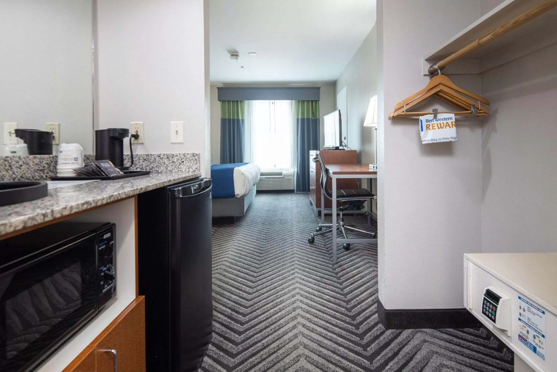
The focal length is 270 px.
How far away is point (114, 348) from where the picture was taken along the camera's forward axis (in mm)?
666

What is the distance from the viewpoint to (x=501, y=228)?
1.25 metres

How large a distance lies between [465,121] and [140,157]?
1667 mm

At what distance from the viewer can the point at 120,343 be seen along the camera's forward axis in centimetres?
70

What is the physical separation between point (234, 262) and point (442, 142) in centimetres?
173

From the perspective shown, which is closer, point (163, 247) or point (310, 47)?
point (163, 247)

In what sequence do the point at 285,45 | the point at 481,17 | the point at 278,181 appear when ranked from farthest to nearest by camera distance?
the point at 278,181
the point at 285,45
the point at 481,17

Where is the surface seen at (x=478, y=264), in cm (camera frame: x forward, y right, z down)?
(75, 56, 22)

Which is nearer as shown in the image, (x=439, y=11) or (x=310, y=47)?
(x=439, y=11)

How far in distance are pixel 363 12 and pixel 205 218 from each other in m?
3.04

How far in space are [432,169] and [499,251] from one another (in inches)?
19.0

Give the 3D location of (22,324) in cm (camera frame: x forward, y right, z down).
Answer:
(48, -46, 25)

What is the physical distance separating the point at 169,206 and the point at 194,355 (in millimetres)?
623

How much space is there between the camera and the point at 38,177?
42.9 inches

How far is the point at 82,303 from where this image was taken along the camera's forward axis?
65cm

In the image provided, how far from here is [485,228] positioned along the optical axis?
4.39ft

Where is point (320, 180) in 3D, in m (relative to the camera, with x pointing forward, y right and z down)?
(3.03, 0.47, -0.06)

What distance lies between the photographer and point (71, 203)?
1.65 feet

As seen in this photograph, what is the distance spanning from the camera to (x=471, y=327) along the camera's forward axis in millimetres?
1375

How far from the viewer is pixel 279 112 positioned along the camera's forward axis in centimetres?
618

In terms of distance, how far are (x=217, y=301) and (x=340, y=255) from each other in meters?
1.21

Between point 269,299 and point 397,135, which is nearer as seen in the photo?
point 397,135

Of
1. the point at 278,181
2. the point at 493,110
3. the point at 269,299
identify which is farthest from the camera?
the point at 278,181
